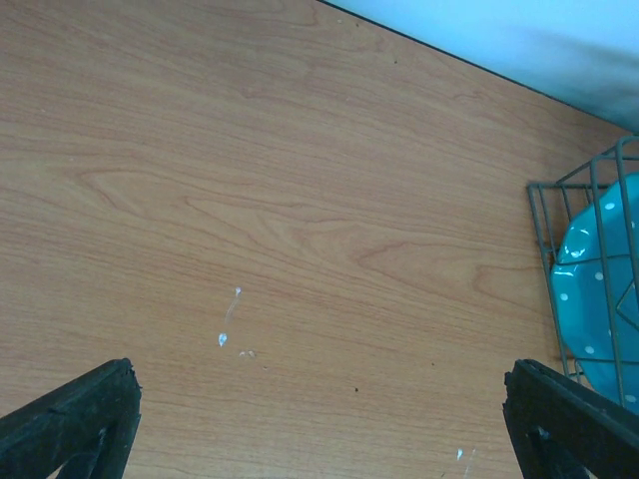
**From this vantage point, how far off is the teal plate at (599, 289) in millimeters?**
320

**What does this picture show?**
A mostly bare wood-grain surface seen from above between two gripper fingers, with a wire rack holding a blue dotted object at the right edge and a pale blue-white area at the top right.

**Who's farther from the camera here, the surface at (496, 167) or the surface at (361, 282)?**
surface at (496, 167)

**What's the as-the-crow-flies distance from the surface at (615, 418) to the teal plate at (599, 289) in millimeters?**
317

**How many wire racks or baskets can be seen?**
One

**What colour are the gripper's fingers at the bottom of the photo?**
Black

**How big is the depth gap between the surface at (202, 25) and the surface at (615, 418) in millimeters?**
236

